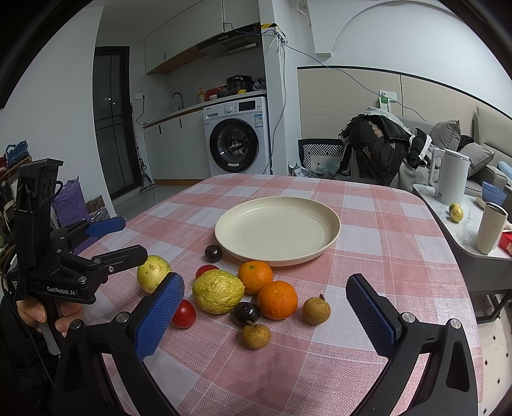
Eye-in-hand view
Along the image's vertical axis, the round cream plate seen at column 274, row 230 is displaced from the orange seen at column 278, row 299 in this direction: up.
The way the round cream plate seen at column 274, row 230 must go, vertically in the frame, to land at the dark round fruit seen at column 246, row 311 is down.
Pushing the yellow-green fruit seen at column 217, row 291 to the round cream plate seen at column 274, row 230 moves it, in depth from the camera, farther
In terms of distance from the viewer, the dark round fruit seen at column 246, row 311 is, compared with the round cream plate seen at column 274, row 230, closer.
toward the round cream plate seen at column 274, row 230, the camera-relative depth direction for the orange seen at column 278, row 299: farther
